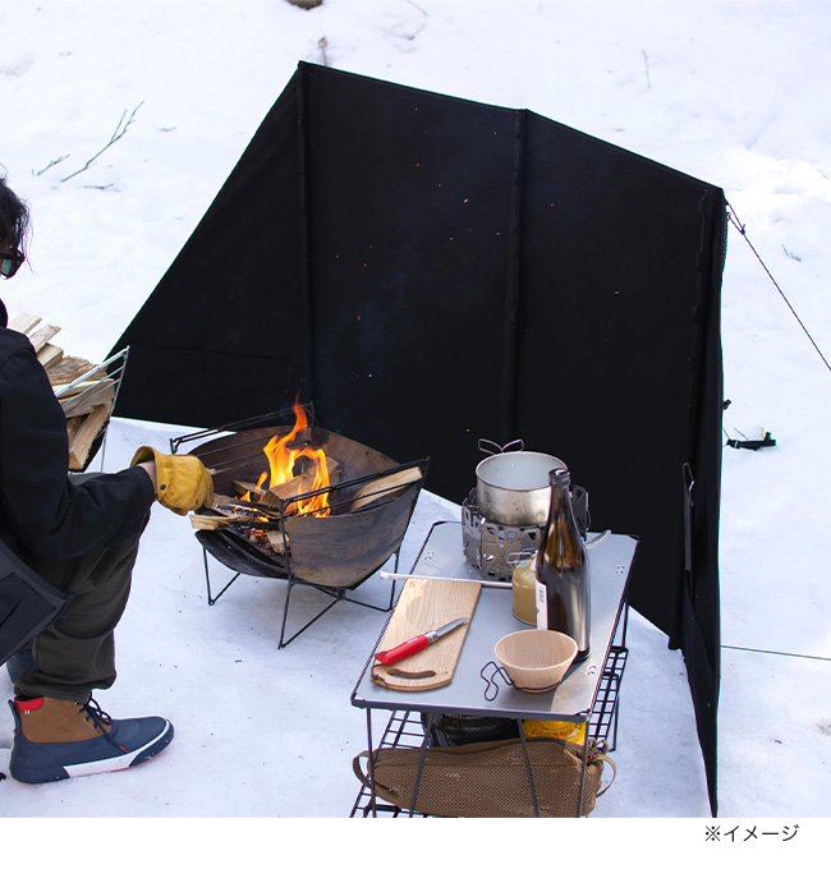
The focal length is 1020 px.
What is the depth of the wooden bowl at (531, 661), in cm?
238.5
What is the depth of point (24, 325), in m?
4.734
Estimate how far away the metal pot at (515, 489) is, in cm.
288.7
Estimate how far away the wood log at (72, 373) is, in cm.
471.9
